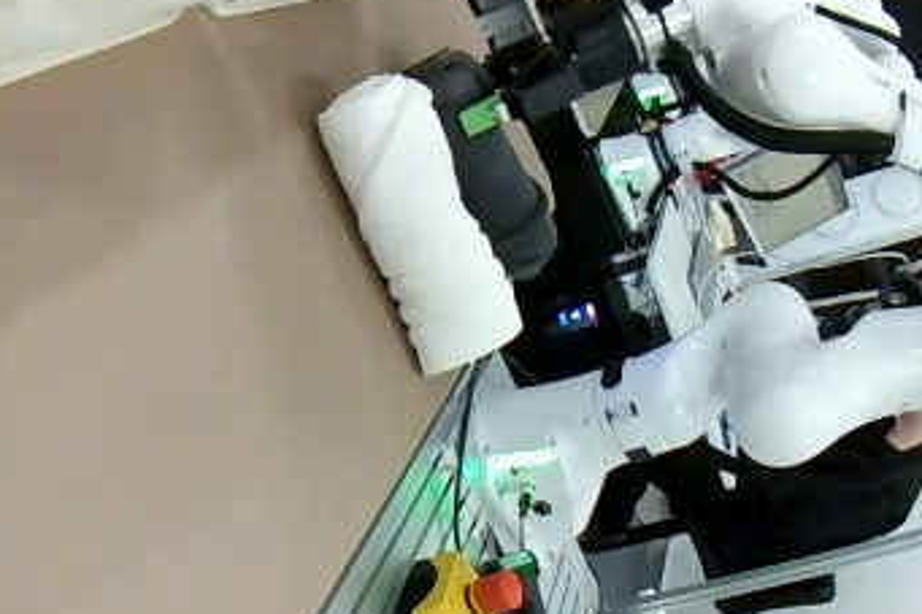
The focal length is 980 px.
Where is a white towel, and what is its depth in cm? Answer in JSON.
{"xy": [385, 142], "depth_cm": 64.6}
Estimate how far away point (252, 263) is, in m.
0.566
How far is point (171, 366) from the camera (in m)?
0.480
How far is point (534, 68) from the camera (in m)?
0.787
